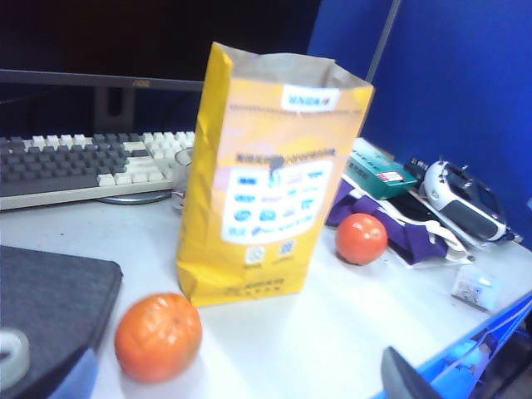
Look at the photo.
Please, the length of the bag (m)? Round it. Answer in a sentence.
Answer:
From one end to the other, the bag is roughly 0.29 meters.
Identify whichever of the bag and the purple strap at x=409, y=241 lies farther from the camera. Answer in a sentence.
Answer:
Between the purple strap at x=409, y=241 and the bag, the one that lies farther from the camera is the purple strap.
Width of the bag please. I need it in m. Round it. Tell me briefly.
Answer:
Edge to edge, the bag spans 0.16 meters.
